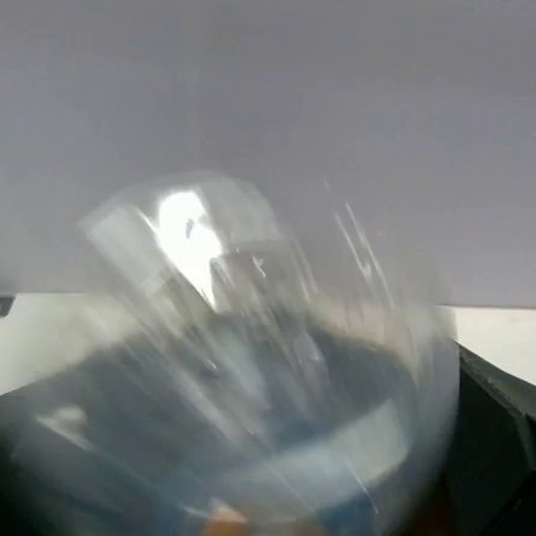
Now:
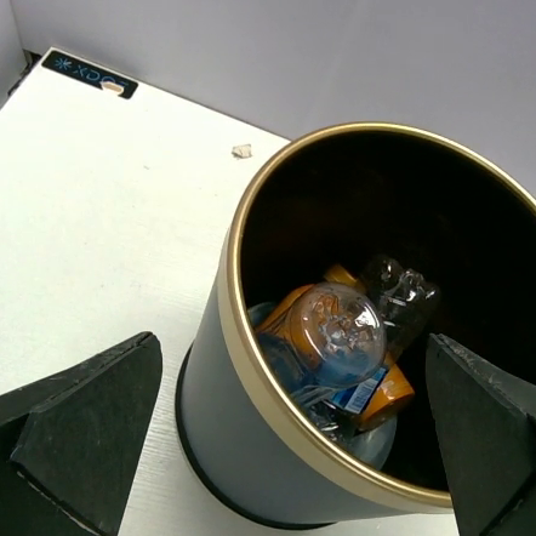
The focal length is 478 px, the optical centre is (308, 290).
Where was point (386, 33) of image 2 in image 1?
[232, 180]
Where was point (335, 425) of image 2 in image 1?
out of view
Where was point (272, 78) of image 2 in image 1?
[143, 251]
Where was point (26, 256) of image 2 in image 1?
out of view
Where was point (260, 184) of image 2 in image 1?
hidden
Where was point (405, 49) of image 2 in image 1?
[258, 187]
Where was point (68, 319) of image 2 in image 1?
out of view
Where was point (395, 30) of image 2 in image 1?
[240, 175]
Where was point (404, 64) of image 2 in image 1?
[264, 201]
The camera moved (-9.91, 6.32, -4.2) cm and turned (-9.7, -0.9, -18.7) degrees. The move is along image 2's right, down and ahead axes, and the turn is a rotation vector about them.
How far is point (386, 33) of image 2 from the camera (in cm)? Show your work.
Match in image 1: (232, 180)
Lens distortion: small
Corrected for the turn = (232, 180) rotated by (9.7, 0.9, 18.7) degrees = (290, 73)
Disparity in x = 290 − 386 = -96 px
Pixels from centre = 290 − 308 = -18 px
Depth = (focal length × move right − pixels from centre × move ahead) ÷ disparity = (478 × (-9.91) − (-18) × (-4.2)) ÷ (-96) = (-4736.98 − 75.6) ÷ (-96) = -4812.58 ÷ (-96) = 50.1 cm
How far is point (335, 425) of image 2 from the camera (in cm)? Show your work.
Match in image 1: out of view, so can't triangulate
Depth ≈ 39.2 cm
